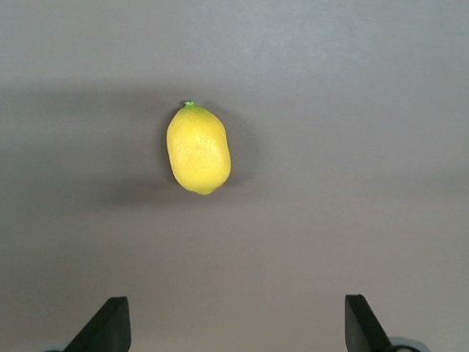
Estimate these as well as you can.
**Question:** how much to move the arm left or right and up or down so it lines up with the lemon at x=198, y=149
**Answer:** left: 46 millimetres, then up: 56 millimetres

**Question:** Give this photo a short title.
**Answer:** Lone lemon on a grey surface

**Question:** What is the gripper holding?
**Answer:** The gripper isn't holding anything; its jaws are open and empty.

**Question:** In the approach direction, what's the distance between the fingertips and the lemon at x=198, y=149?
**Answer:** 175 millimetres

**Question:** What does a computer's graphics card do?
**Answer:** It processes and produces the images shown on the screen.

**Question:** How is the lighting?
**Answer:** The lighting is soft and a little dim, with blurry shadows on the surface.

